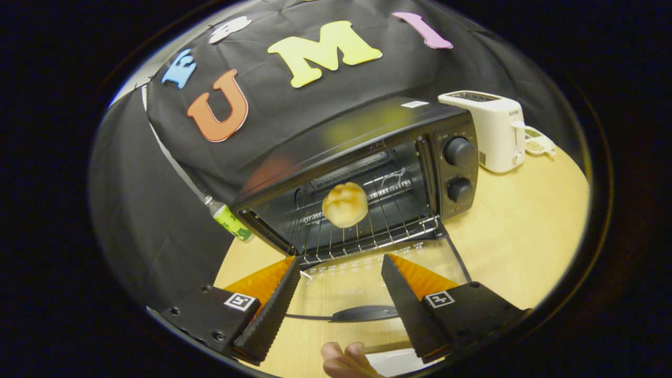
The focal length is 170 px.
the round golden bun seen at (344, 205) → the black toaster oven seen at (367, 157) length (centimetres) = 8.1
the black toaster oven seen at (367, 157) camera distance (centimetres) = 15.9
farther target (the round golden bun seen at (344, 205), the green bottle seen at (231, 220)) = green bottle
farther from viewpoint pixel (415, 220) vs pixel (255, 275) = pixel (415, 220)
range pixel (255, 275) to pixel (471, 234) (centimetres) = 28.2
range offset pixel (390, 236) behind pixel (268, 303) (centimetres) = 16.4
